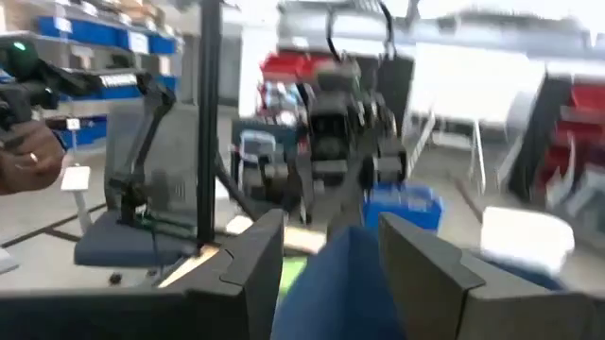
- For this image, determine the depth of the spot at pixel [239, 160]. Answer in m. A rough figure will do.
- It's 2.70 metres away.
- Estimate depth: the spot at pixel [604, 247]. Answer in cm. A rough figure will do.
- Maybe 289 centimetres.
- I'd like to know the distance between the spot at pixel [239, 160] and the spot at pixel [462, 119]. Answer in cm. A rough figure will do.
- I'd say 339 centimetres.
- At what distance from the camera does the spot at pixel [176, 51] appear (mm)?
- 4066 millimetres.
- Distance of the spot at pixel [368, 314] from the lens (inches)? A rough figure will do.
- Looks like 18 inches.
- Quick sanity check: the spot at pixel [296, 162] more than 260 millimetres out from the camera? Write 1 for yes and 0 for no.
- 1
